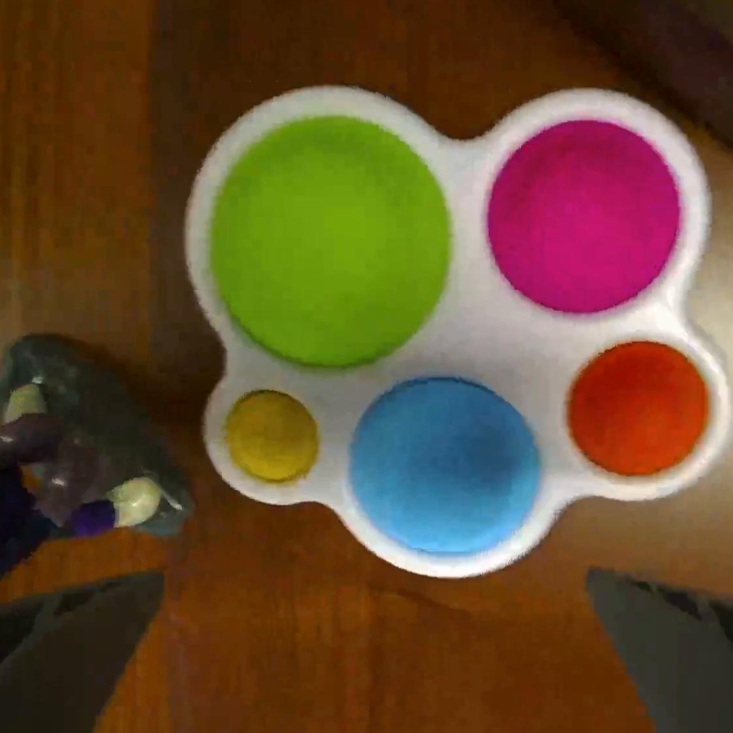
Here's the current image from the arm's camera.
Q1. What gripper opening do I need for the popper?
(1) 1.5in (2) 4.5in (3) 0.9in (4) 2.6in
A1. (2)

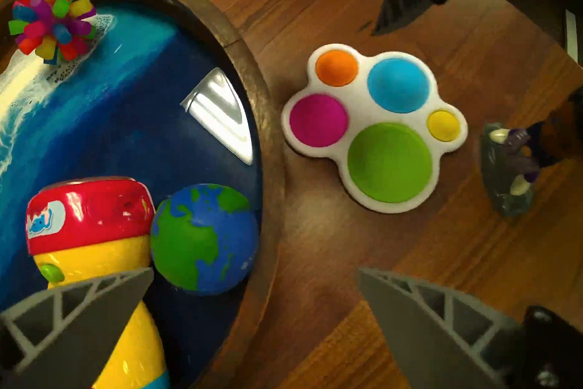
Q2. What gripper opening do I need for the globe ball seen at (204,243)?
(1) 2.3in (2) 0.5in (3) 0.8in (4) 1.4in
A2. (1)

